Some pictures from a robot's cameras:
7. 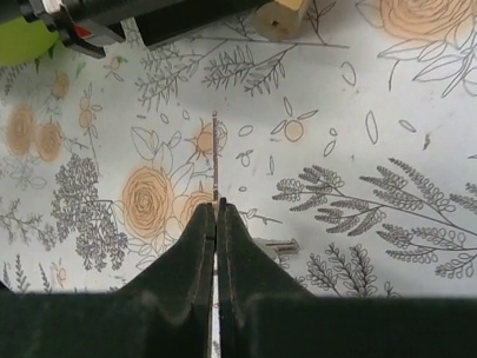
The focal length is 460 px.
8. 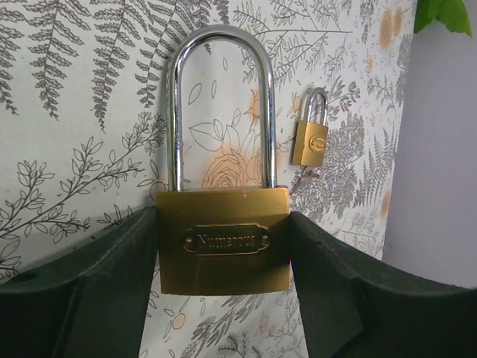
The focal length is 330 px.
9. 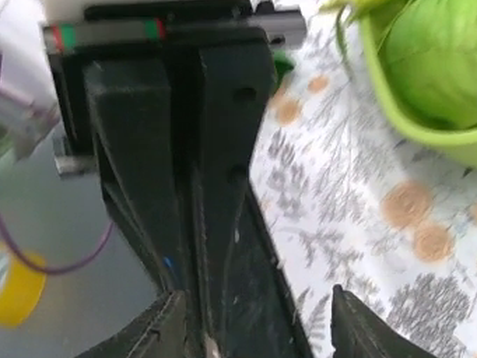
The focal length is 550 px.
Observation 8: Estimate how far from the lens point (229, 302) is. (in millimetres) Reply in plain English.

I'd estimate 214 millimeters.

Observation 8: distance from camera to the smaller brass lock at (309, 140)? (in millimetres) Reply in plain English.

It's 237 millimeters away.

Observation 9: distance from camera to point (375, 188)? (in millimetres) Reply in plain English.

436 millimeters.

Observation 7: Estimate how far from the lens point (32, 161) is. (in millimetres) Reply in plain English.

It's about 325 millimeters away.

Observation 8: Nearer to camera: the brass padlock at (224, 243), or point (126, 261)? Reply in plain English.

That would be point (126, 261).

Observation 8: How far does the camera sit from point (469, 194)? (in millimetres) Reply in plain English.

Close to 463 millimeters.

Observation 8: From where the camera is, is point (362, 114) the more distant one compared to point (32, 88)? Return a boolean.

True

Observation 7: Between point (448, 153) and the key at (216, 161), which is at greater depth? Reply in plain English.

I'd go with the key at (216, 161).

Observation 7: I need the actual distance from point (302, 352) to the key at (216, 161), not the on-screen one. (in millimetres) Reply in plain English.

197 millimeters or so.

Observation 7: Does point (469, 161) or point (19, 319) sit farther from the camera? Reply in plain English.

Point (469, 161) is the more distant one.

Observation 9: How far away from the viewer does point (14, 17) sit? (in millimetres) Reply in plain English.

That's 751 millimeters.

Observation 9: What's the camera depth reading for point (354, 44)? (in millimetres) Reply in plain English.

Estimated at 535 millimeters.

